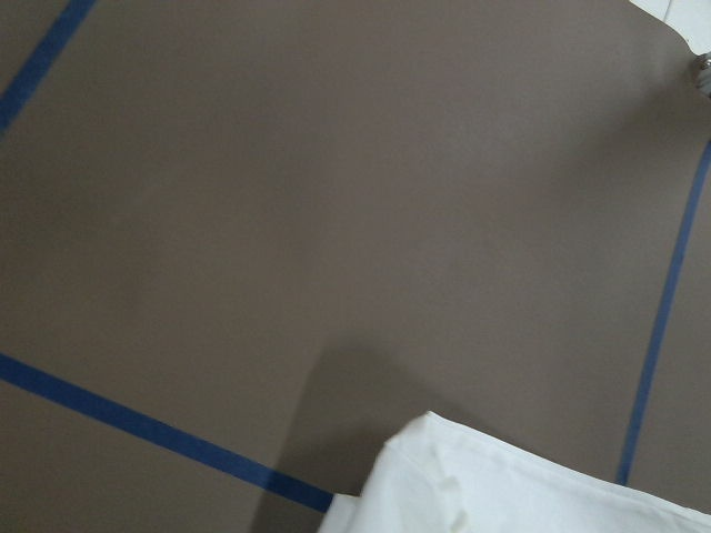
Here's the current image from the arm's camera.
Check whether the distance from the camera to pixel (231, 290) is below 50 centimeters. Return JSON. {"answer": true}
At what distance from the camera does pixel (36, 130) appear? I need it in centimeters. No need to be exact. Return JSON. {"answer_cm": 27}
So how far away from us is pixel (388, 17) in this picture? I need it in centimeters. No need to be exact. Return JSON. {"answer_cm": 35}
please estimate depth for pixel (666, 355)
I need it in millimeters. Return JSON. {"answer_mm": 352}
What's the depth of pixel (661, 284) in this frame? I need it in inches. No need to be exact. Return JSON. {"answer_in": 14}
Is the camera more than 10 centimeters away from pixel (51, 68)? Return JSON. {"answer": true}
